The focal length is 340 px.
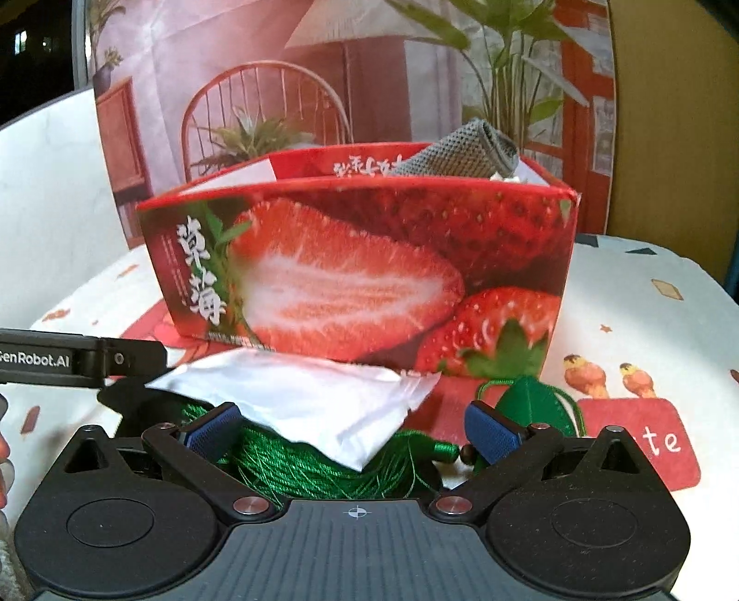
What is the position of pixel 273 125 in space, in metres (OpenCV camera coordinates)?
(-0.175, -0.412, 0.626)

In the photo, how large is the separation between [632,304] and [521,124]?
410 mm

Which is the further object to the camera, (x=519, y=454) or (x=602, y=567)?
(x=519, y=454)

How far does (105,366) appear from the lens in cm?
13.4

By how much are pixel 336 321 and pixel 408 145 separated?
0.828 feet

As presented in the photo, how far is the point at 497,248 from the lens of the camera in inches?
6.89

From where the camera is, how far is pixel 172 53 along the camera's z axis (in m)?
0.555

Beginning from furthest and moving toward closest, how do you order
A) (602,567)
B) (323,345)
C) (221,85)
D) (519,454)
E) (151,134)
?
1. (151,134)
2. (221,85)
3. (323,345)
4. (519,454)
5. (602,567)

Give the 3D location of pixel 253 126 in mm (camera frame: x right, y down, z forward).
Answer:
(-223, -420, 636)

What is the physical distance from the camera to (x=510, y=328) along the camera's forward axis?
200mm

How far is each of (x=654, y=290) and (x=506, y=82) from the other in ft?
1.427

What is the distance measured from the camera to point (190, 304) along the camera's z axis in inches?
10.44

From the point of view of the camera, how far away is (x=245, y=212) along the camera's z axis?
0.665 feet

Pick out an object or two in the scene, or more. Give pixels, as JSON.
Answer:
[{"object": "white packet", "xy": [300, 407]}]

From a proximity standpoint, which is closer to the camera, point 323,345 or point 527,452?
point 527,452

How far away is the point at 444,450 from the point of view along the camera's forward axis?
0.149 meters

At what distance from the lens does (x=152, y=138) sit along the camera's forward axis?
70.2 centimetres

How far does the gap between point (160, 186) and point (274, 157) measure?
58.2cm
